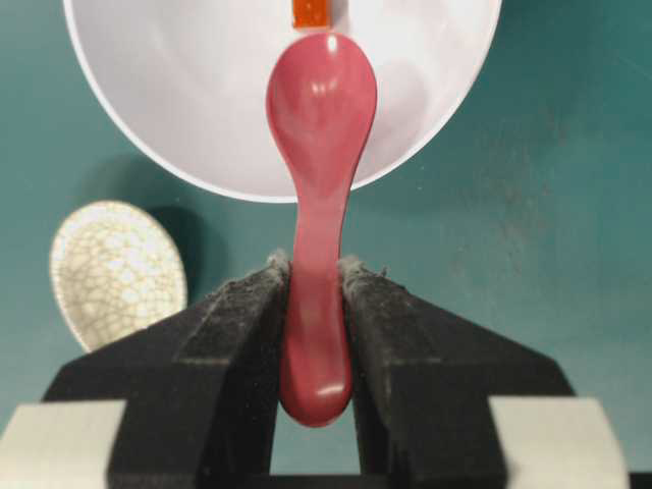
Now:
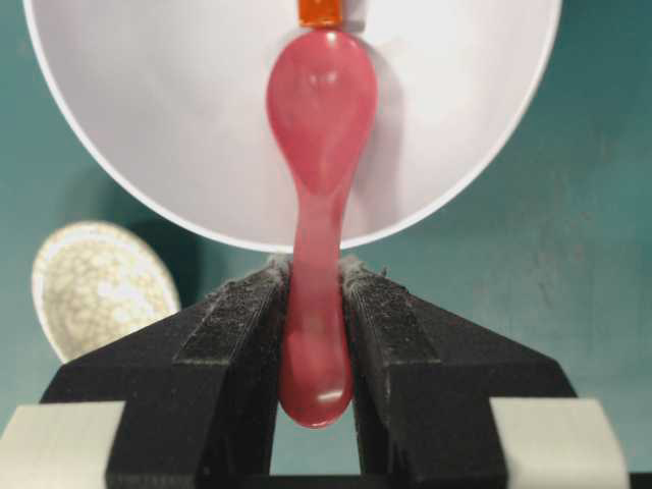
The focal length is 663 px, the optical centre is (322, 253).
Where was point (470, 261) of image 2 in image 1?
[446, 234]
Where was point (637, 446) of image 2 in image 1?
[605, 404]
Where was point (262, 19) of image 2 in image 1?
[260, 21]
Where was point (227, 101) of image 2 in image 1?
[230, 90]
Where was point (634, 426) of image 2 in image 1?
[601, 384]
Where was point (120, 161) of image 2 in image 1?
[141, 128]
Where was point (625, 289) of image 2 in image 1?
[583, 255]
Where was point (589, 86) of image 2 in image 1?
[541, 75]
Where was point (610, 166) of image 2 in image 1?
[563, 144]
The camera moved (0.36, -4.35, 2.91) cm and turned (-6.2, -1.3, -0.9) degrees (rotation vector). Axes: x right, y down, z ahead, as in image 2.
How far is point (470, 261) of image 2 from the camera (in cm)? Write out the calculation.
Match in image 1: (446, 234)
Lens distortion: small
With the camera's turn undone = (446, 234) rotated by (6.2, 1.3, 0.9) degrees = (464, 164)
Disparity in y = 164 - 261 = -97 px
Pixels from centre = 164 - 253 = -89 px
Depth = (focal length × move down - pixels from centre × move ahead) / disparity = (663 × (-4.35) - (-89) × 2.91) / (-97) = (-2884.05 - (-258.99)) / (-97) = -2625.06 / (-97) = 27.1 cm
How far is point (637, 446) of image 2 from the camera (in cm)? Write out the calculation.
Match in image 1: (605, 404)
Lens distortion: small
With the camera's turn undone = (605, 404) rotated by (6.2, 1.3, 0.9) degrees = (616, 336)
Disparity in y = 336 - 446 = -110 px
Pixels from centre = 336 - 253 = 83 px
Depth = (focal length × move down - pixels from centre × move ahead) / disparity = (663 × (-4.35) - 83 × 2.91) / (-110) = (-2884.05 - 241.53) / (-110) = -3125.58 / (-110) = 28.4 cm
